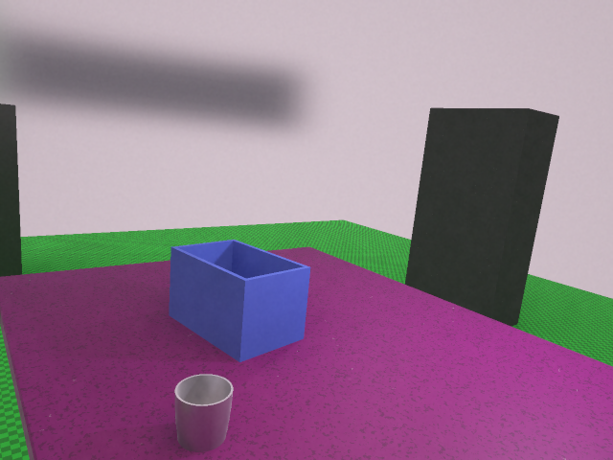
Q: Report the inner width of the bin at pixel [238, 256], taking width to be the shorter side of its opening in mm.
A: Approx. 106mm
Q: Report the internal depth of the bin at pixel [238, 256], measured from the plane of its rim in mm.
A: Approx. 106mm
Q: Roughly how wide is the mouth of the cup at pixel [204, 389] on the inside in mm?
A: Approx. 51mm
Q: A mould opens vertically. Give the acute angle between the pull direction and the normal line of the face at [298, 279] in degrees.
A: Approx. 90 degrees
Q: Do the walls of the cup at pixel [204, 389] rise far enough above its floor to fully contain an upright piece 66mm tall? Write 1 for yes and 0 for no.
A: 0
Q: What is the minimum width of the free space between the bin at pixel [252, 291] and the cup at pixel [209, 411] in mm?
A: Approx. 121mm
